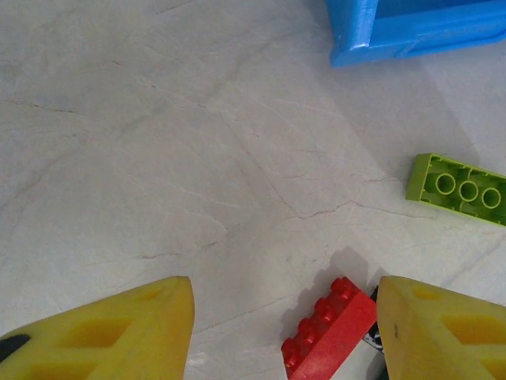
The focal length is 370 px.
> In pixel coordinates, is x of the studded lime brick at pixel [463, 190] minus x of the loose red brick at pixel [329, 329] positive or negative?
positive
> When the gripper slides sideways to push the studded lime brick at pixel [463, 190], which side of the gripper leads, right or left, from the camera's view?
right
